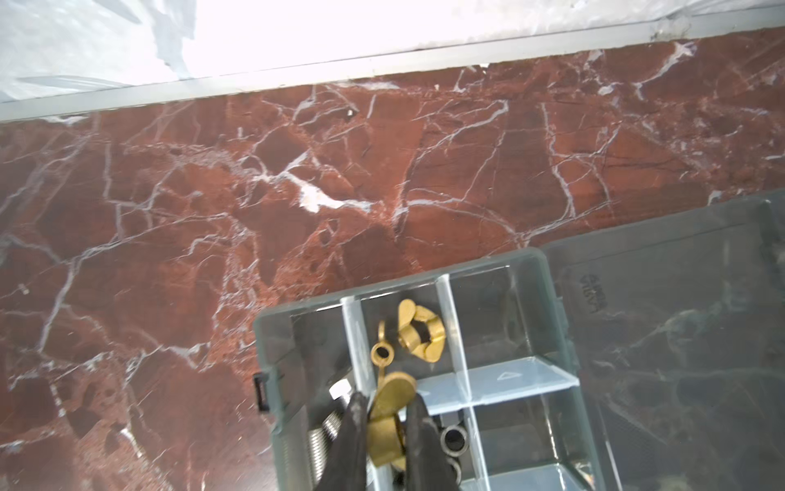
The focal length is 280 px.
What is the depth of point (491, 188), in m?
0.23
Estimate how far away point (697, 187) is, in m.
0.22
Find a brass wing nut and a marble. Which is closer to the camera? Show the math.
Brass wing nut: pixel (429, 350), depth ≈ 21.0 cm
Marble: pixel (181, 215), depth ≈ 25.1 cm
Compare the depths: 21.0 < 25.1
Answer: brass wing nut
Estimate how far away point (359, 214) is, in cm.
23.9
